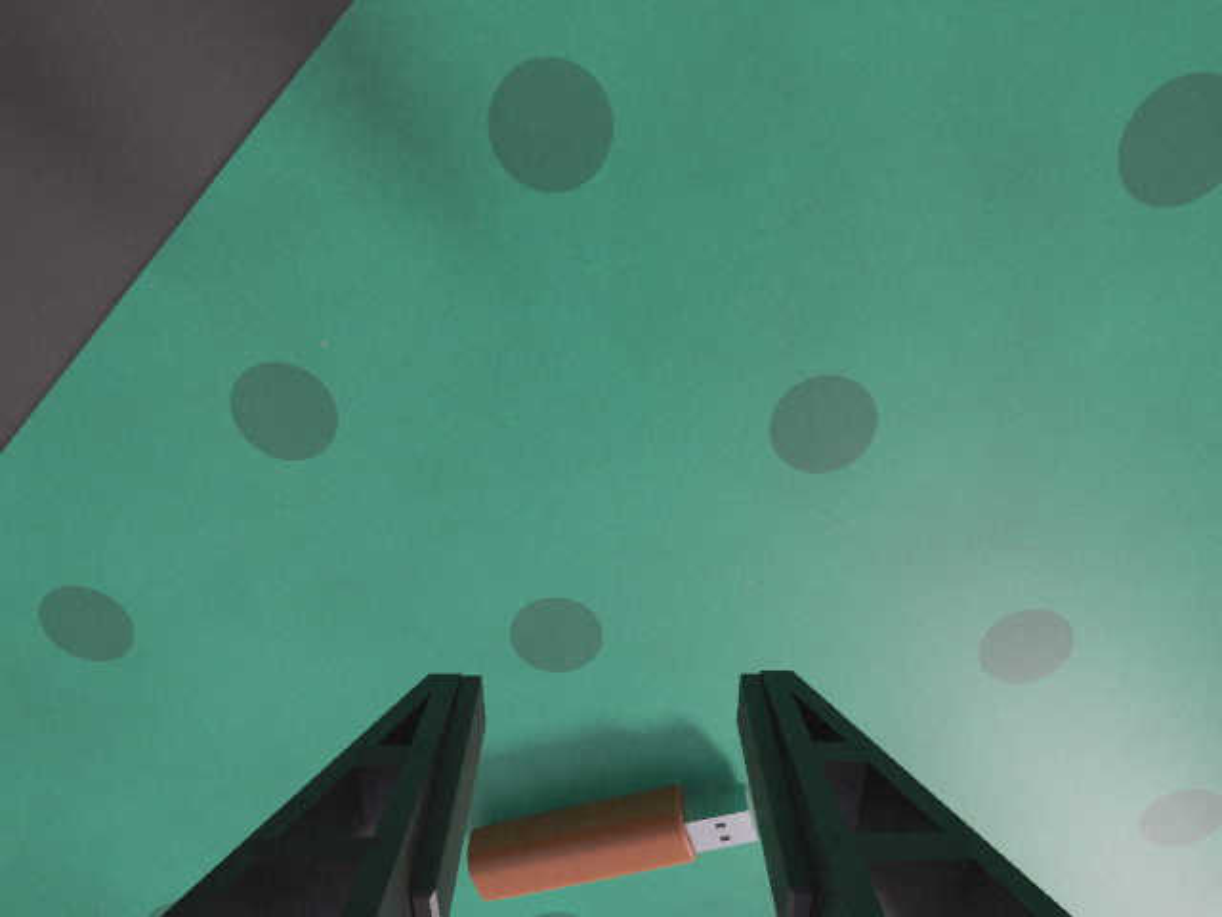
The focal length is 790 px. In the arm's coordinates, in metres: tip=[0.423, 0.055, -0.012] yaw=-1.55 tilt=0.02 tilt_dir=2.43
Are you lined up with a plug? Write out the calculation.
Plug: at (606, 839)
Where the gripper would land: (613, 547)
Gap right in the image ≈ -0.002 m
Gap up in the image ≈ -0.055 m
Image right, in the arm's axes = (cos(yaw), sin(yaw)) = (cos(-1.55), sin(-1.55)) = (0.021, -1.000)
Image up, in the arm's axes = (-sin(yaw), cos(yaw)) = (1.000, 0.021)
Move = gap right × image right + gap up × image up = -0.002 × (0.021, -1.000) + (-0.055) × (1.000, 0.021) = (-0.055, 0.001) m
New position = tip + move = (0.423, 0.055) + (-0.055, 0.001) = (0.368, 0.056) m
Length of the move = √((-0.055)² + 0.001²) = 0.055 m
Lined up (within 0.02 m)? 0.055 ≥ 0.02, so no
